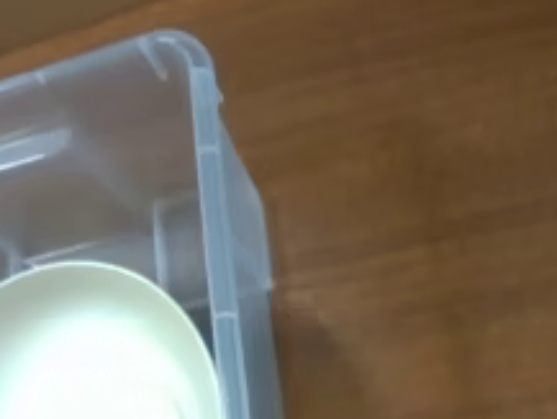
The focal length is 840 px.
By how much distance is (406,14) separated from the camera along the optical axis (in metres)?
0.546

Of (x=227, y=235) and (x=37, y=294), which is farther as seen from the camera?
(x=37, y=294)

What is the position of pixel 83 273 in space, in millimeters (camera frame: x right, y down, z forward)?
(-99, 34, 430)

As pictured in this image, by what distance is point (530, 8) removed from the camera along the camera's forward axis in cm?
52.0

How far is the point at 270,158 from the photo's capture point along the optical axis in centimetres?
53.2

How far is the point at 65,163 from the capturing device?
0.479 meters

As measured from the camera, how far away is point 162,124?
0.465 meters

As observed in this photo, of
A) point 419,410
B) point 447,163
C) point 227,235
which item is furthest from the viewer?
point 447,163

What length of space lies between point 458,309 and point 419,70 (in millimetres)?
158

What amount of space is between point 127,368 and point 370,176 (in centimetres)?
18.3

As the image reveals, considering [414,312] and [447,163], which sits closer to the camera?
[414,312]

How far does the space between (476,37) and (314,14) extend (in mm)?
110

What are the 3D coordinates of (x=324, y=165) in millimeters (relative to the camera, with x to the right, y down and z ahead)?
(29, -26, 517)

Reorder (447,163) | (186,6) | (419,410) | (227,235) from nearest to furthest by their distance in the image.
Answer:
(227,235)
(419,410)
(447,163)
(186,6)

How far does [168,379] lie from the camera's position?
431 millimetres

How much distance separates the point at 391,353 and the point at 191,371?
0.373 feet

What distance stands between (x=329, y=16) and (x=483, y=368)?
258mm

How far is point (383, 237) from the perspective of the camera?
485 mm

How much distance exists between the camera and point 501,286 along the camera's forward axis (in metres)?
0.451

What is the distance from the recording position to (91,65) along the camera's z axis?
42.5 cm

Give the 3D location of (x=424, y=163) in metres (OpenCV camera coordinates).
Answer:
(0.088, -0.027, 0.497)

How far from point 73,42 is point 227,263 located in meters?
0.325
